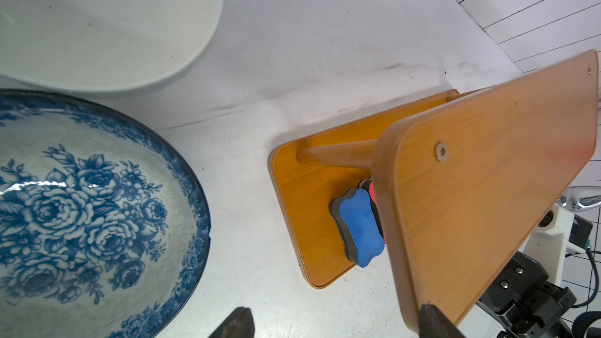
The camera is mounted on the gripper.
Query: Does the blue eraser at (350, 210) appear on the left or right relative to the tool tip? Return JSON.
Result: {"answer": "right"}
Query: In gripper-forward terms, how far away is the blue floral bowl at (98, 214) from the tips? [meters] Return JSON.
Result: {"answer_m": 0.054}
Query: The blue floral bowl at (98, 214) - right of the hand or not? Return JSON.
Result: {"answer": false}
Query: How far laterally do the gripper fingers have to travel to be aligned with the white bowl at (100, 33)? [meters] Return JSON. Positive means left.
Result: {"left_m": 0.139}
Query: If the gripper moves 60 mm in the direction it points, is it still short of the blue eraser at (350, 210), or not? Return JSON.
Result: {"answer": true}
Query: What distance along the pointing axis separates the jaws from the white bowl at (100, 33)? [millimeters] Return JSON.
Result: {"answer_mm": 102}
